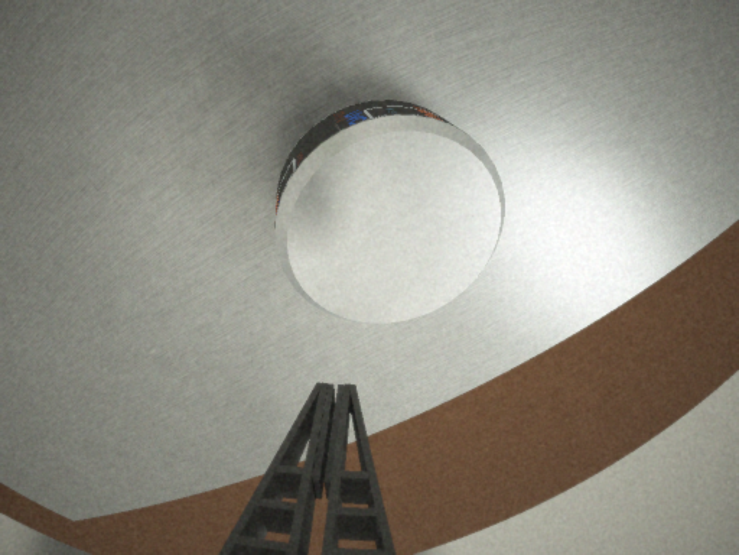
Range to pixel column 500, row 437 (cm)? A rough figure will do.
Pixel column 500, row 437 sits about 199 centimeters away.
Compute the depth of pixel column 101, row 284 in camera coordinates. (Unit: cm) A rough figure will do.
That's 15 centimeters.
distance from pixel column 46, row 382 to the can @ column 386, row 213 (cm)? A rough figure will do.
Just about 24 centimeters.
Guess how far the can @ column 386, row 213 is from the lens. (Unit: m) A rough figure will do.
It's about 0.12 meters away.
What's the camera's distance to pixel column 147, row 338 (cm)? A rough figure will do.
That's 18 centimeters.
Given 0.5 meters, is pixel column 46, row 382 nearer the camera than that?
yes
